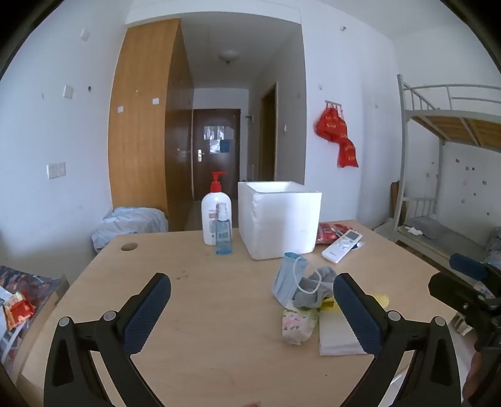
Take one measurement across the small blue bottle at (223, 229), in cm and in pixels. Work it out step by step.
Actual size: about 12.9 cm
Opposite edges: (223, 202), (223, 254)
Size in the image = 254 - 202 = 52 px
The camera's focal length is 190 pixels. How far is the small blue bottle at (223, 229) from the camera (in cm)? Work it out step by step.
Depth = focal length * actual size / size in the image = 190 * 12.9 / 52 = 47.1 cm
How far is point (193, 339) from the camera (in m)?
0.229
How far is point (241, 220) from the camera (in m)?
0.546
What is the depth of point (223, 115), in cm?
366.2
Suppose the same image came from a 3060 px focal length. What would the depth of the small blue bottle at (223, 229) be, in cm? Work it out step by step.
Depth = focal length * actual size / size in the image = 3060 * 12.9 / 52 = 759.1 cm
